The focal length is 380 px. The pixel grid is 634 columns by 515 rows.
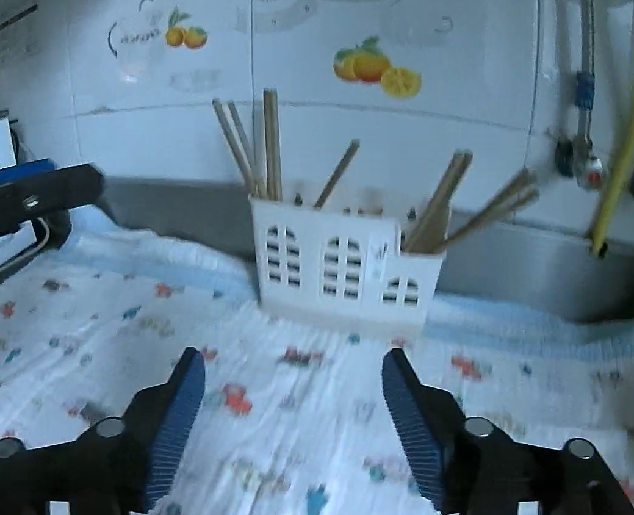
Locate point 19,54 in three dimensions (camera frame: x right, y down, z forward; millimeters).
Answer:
(-541, -384, 455)

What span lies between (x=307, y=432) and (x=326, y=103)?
346 mm

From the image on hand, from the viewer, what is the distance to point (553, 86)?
32.9 cm

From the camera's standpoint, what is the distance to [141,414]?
0.07m

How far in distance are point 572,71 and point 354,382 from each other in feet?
1.36

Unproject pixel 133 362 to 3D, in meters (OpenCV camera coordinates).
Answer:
(-0.189, 0.110, 0.345)

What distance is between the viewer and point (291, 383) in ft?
1.11

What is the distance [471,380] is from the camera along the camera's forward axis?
13.45 inches

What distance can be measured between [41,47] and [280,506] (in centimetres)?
73.5

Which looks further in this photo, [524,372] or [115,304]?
[115,304]

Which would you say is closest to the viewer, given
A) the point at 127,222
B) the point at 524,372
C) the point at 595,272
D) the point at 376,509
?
the point at 376,509

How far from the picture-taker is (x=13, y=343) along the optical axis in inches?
13.44

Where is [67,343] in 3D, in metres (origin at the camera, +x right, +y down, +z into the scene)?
(-0.286, 0.099, 0.356)

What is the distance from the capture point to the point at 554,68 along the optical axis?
318 mm

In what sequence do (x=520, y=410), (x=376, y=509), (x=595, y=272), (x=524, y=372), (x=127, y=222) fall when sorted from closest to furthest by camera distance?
(x=376, y=509)
(x=520, y=410)
(x=524, y=372)
(x=595, y=272)
(x=127, y=222)

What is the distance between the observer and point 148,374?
33.4cm

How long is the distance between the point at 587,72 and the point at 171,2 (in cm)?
49.8

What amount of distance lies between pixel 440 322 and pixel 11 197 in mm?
420

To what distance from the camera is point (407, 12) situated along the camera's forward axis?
0.34m

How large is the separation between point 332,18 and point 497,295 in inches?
15.15

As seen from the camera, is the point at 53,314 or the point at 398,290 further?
the point at 53,314

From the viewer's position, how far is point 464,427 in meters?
0.08

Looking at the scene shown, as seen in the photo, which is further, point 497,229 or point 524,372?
point 497,229
